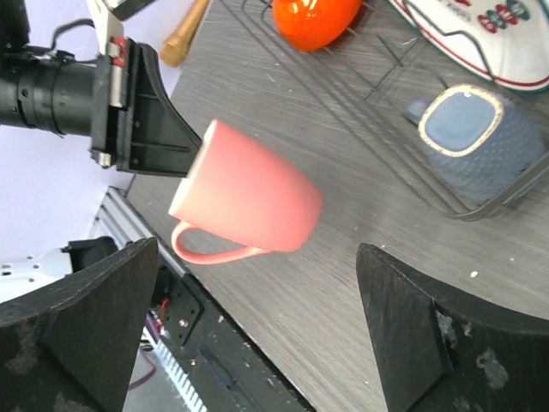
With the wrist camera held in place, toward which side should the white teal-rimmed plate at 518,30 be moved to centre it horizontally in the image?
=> Left.
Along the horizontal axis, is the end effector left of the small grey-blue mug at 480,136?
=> Yes.
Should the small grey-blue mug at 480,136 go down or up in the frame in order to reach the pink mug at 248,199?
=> Down.
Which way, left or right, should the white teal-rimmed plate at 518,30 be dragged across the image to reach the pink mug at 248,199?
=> Left.
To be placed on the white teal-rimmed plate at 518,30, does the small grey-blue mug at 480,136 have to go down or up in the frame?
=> Up.
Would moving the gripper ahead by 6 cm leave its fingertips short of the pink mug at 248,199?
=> Yes.
